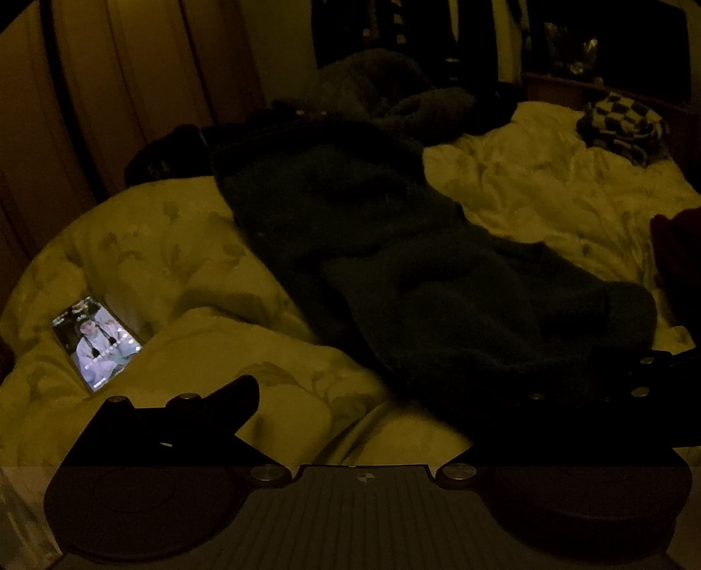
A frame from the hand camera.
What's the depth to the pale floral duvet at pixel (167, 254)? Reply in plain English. The scene depth at the pale floral duvet at pixel (167, 254) is 28.8 cm.
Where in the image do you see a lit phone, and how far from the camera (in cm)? (94, 340), 24.2 cm
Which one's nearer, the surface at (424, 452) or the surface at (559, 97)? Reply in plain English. Comparing how far the surface at (424, 452) and the surface at (559, 97) are from the camera, the nearer is the surface at (424, 452).
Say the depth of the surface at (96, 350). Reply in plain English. The camera's distance to the surface at (96, 350) comes out to 23.5 cm.
